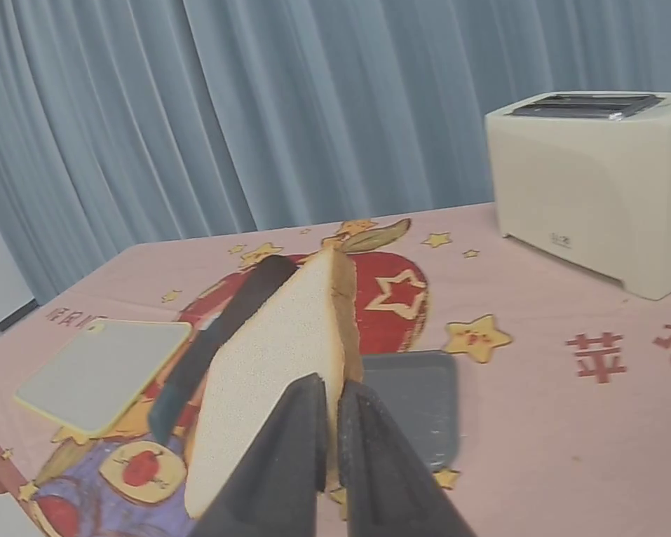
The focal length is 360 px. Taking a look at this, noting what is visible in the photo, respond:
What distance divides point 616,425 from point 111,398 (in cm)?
47.6

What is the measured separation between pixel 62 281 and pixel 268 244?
102.27 inches

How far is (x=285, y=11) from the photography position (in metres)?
0.940

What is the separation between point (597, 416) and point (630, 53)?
968 millimetres

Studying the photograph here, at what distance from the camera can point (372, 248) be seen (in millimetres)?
532

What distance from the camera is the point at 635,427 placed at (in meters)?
0.195

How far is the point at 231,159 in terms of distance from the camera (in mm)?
1239

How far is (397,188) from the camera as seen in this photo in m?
1.101

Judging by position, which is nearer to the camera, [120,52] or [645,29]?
[645,29]

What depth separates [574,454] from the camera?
0.202 metres

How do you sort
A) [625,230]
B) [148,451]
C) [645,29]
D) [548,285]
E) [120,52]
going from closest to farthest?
[625,230] < [148,451] < [548,285] < [645,29] < [120,52]

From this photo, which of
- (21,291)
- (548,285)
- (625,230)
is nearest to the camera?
(625,230)

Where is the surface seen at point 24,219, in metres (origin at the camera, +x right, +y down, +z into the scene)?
(-2.340, -0.264, 2.211)

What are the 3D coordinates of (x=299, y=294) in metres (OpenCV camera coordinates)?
(-0.012, 0.009, 0.126)

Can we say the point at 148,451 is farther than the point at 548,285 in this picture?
No

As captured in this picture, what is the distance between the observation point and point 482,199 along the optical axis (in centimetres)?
100.8

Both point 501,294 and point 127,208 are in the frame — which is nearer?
point 501,294

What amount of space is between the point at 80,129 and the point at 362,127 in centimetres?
145.8

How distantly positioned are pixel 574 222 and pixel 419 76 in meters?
0.754

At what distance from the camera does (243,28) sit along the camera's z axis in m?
0.952

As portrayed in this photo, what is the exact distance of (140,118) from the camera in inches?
51.78

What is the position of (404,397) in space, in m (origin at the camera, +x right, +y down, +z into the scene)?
(0.054, 0.103, 0.286)

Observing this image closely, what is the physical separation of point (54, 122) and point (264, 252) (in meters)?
1.804
